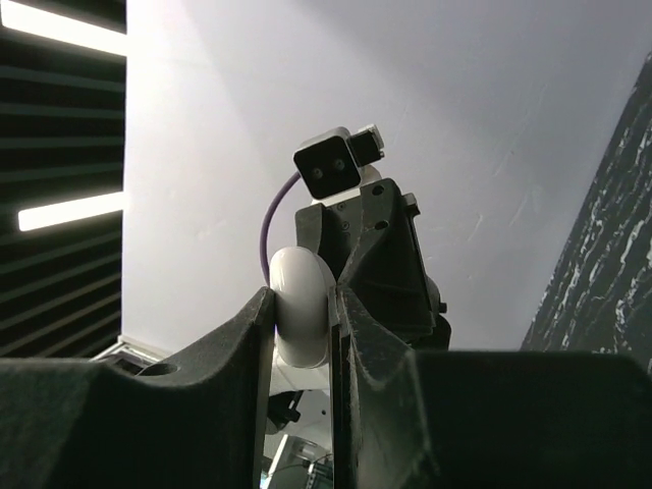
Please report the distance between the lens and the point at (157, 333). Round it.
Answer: Approximately 106 centimetres.
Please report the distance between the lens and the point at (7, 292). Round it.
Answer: Approximately 132 centimetres.
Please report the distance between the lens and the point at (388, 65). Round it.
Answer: Approximately 70 centimetres.
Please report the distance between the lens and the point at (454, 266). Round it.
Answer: Approximately 76 centimetres.
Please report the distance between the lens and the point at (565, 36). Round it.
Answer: Approximately 61 centimetres.
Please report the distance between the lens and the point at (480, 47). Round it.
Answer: Approximately 65 centimetres.
